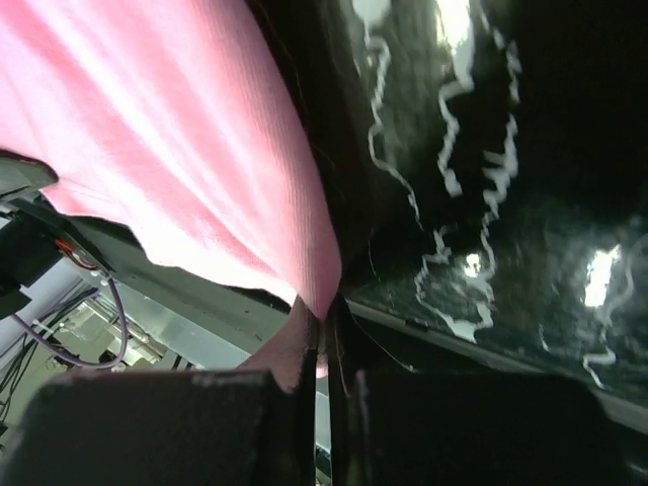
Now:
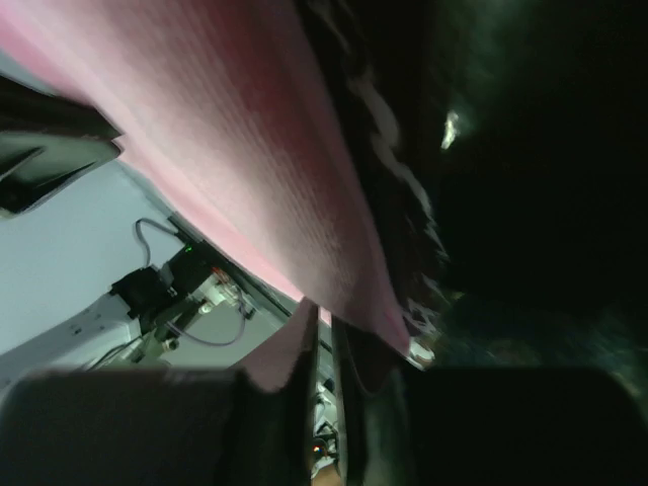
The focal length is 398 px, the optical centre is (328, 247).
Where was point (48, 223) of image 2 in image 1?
out of view
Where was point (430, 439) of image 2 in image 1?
on the gripper
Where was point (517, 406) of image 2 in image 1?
on the gripper
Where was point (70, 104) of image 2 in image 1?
out of view
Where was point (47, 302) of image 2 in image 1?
out of view
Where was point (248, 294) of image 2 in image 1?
[117, 276]
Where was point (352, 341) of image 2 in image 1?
on the gripper
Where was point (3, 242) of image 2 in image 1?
out of view
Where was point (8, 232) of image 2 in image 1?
out of view
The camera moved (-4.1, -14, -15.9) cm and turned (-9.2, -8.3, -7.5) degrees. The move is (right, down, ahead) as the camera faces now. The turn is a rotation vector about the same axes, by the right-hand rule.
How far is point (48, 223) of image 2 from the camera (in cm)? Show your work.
Match in image 1: out of view, so can't triangulate
Estimated depth ≈ 74.6 cm
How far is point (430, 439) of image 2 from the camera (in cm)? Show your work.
Match in image 1: it moves with the camera, so can't triangulate
Estimated depth ≈ 4.1 cm
